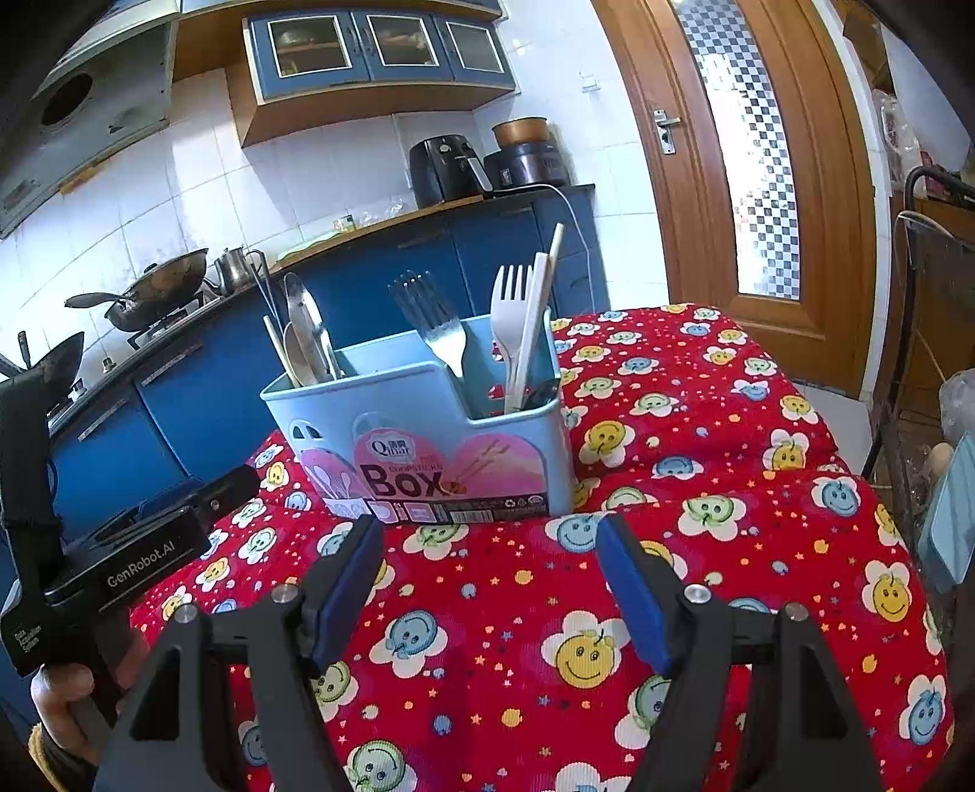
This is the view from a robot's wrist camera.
[request] For a 1 cm opening, is the metal fork at column 425, row 306 narrow enough? (yes/no)
[reply] No
[request] The red smiley-flower cloth at column 489, row 666 is how far from the white plastic fork at column 509, row 298?
[reply] About 19.8 cm.
[request] How far off is the utensil box from whoever took this picture?
[reply] 20.4 cm or so.
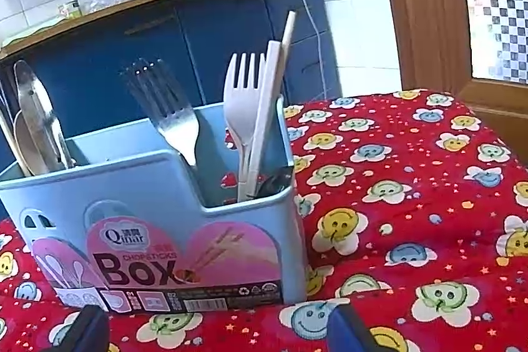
[request] The metal fork at column 165, row 103 is how far from the white plastic fork at column 241, row 92?
[reply] About 4.7 cm.
[request] How far off is the white plastic fork at column 241, row 92 from whoever took this picture?
[reply] 22.0 cm or so.
